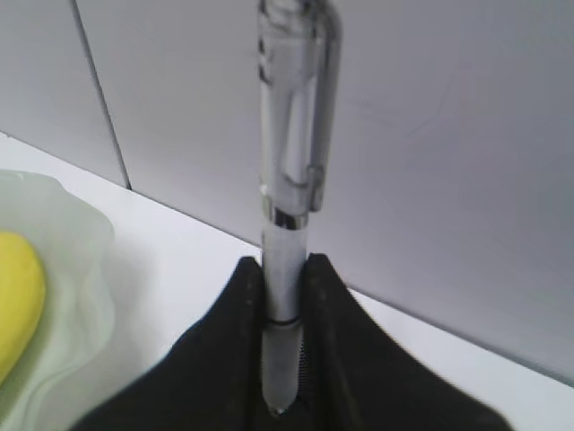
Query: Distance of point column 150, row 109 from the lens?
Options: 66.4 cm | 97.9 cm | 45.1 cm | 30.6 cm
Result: 30.6 cm
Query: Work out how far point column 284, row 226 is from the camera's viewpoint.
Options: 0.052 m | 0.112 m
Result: 0.112 m
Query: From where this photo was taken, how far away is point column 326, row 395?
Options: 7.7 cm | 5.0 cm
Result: 7.7 cm
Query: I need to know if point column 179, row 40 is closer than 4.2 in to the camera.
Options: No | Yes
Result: No
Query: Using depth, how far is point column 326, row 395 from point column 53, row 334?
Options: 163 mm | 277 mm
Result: 277 mm
